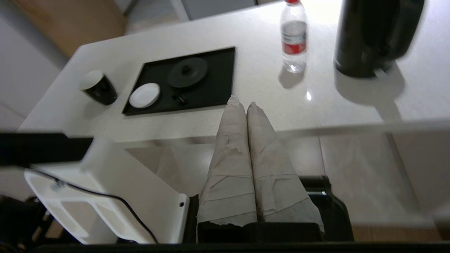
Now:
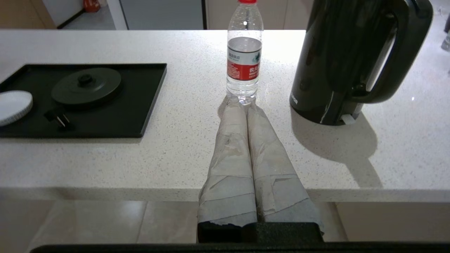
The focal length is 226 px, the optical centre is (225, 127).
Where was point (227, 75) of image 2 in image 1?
[283, 51]
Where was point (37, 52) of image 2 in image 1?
[145, 52]
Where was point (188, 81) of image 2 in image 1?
[253, 58]
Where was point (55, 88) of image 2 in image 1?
[169, 78]
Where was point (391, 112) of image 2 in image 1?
[425, 60]
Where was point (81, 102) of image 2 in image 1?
[188, 85]
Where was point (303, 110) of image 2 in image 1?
[344, 69]
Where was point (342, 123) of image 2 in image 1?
[374, 75]
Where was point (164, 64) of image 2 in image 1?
[233, 47]
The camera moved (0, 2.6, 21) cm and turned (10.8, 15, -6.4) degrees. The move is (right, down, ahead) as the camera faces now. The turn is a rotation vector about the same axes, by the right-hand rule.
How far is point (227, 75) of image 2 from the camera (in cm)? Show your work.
Same point in image 1: (283, 51)
Lens distortion: small
With the camera's turn undone = (283, 51) rotated by (-10.8, -15, 6.4) degrees = (227, 101)
Shift in y = 101 - 75 = 26 px
Pixels from centre = 101 - 127 = -26 px
Depth = (focal length × move down - pixels from centre × move ahead) / shift = (226 × 2.6 - (-26) × 21) / 26 = (587.6 - (-546)) / 26 = 1133.6 / 26 = 43.6 cm
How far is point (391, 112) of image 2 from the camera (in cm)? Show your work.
Same point in image 1: (425, 60)
Lens distortion: small
With the camera's turn undone = (425, 60) rotated by (-10.8, -15, 6.4) degrees = (337, 127)
Shift in x = 337 - 391 = -54 px
Pixels from centre = 337 - 225 = 112 px
Depth = (focal length × move right - pixels from centre × move ahead) / shift = (226 × 0 - 112 × 21) / (-54) = (0 - 2352) / (-54) = -2352 / (-54) = 43.6 cm
